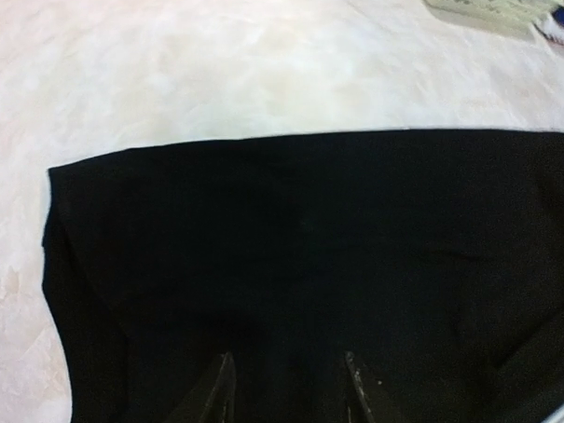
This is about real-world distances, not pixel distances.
**Question:** How far is point (x=551, y=266) away from point (x=78, y=23)? A rough figure will do.
**Answer:** ~20 in

**Question:** How far is point (x=177, y=335) away from point (x=458, y=371)? A rough figure will do.
**Answer:** ~8 in

**Question:** How far is point (x=230, y=115) away from point (x=285, y=387)? A rough figure will do.
**Answer:** ~7 in

**Question:** How far from the camera would you say point (x=230, y=115) is? A rough figure will do.
**Answer:** ~9 in

**Question:** Estimate how far from the lens point (x=285, y=387) is. A rough figure will do.
**Answer:** ~7 in

